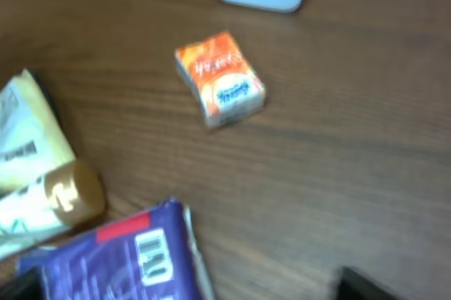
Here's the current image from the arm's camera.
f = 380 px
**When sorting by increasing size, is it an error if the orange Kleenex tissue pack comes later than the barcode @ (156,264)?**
no

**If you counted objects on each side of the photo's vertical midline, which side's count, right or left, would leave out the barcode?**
right

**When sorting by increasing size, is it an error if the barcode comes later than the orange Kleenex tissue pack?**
yes

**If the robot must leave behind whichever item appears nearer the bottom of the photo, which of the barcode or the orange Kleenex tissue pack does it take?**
the orange Kleenex tissue pack

